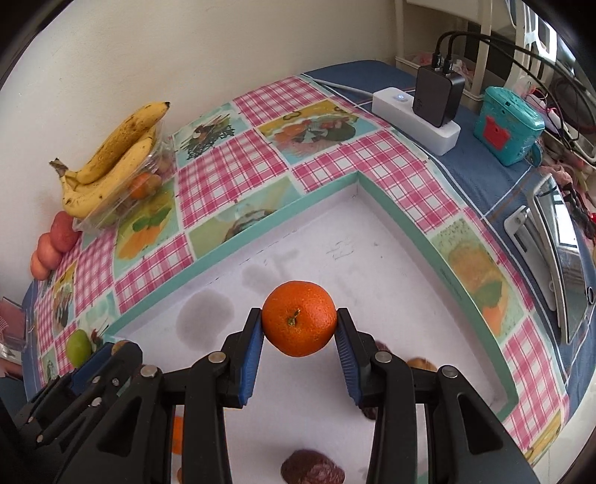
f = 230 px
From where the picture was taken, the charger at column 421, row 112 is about 18.9 centimeters away.
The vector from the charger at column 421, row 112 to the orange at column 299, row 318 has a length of 24.8 centimeters.
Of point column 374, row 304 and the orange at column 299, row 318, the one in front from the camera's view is the orange at column 299, row 318.
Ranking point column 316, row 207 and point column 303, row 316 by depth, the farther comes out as point column 316, row 207.
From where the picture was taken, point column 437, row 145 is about 19.7 centimeters away.
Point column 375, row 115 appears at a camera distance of 24.5 centimeters.
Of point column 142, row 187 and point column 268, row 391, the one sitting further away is point column 142, row 187.
